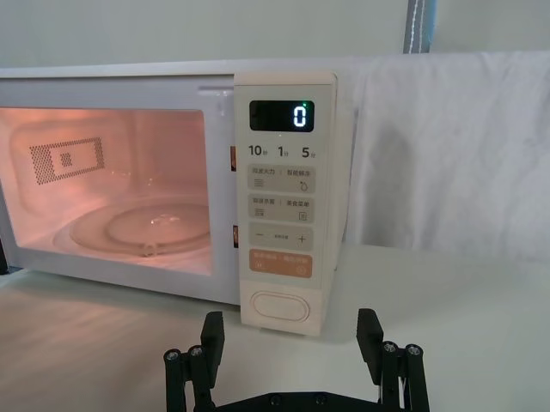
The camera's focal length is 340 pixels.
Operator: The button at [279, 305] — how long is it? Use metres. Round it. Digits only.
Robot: 0.06
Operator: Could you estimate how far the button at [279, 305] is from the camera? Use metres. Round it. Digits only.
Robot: 0.33
